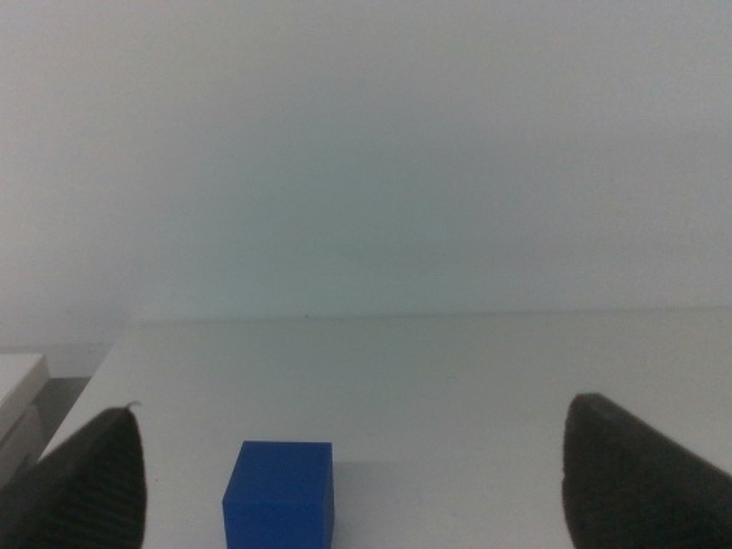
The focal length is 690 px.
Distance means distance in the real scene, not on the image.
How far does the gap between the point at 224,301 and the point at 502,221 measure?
26.1 centimetres

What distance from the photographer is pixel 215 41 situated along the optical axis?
1.801 feet

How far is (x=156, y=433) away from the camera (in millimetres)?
477

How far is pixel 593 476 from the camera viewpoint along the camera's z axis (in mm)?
109

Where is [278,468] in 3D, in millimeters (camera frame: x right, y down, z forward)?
(-45, 99, 351)

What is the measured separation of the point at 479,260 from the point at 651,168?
0.161 meters

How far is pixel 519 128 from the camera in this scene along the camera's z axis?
22.93 inches

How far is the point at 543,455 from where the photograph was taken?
17.78 inches

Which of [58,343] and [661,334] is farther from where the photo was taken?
[58,343]

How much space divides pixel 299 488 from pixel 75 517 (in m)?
0.257

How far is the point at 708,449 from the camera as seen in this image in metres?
0.456

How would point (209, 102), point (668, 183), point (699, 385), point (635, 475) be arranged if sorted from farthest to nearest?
1. point (668, 183)
2. point (209, 102)
3. point (699, 385)
4. point (635, 475)

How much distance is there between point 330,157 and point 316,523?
1.100ft

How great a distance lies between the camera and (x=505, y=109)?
0.576m

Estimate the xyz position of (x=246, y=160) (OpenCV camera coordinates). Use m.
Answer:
(-0.102, -0.097, 0.585)

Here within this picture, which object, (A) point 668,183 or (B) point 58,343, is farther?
(B) point 58,343

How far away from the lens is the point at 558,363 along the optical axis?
0.560 meters
